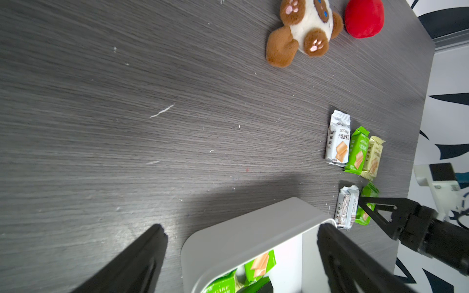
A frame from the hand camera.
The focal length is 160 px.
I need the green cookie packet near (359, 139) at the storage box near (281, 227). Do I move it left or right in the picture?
left
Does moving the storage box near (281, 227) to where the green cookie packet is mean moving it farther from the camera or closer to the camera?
farther
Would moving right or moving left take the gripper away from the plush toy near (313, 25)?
left
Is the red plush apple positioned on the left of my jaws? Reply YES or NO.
NO.
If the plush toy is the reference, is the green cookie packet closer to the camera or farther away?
farther
